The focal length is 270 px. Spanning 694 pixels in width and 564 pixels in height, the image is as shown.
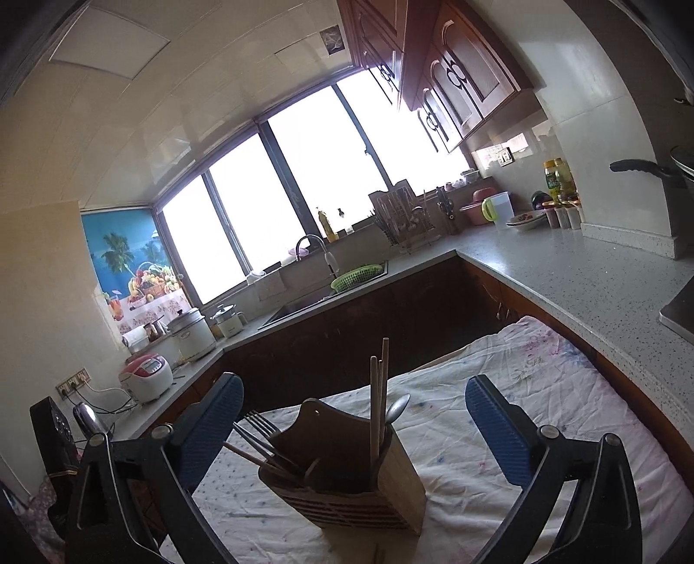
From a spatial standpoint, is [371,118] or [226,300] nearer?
[371,118]

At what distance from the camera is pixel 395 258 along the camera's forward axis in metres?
1.459

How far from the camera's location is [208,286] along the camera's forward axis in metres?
2.056

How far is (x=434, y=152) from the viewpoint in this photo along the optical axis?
5.145 feet

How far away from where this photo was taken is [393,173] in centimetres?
164.9

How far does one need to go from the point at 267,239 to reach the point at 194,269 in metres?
0.776

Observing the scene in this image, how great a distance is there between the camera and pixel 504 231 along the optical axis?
37.42 inches

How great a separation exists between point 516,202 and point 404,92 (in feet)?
2.841

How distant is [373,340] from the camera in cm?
125.7

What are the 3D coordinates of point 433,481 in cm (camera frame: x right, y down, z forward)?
(9.7, 22.1, 25.3)

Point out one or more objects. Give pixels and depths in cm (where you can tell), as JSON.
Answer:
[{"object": "pan handle", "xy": [642, 167]}, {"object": "holder", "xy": [360, 486], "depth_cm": 19.5}, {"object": "fork", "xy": [258, 423], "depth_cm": 27.7}, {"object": "spoon", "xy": [397, 410], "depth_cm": 20.5}]

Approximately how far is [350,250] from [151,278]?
5.256 feet

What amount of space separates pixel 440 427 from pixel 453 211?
1.296m

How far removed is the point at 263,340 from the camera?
135.1cm

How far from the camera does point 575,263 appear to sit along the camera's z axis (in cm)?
43.6

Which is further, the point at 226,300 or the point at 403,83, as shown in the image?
the point at 226,300

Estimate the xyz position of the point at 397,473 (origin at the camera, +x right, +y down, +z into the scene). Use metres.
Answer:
(0.041, 0.157, 0.199)

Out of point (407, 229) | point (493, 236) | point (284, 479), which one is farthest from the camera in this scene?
point (407, 229)
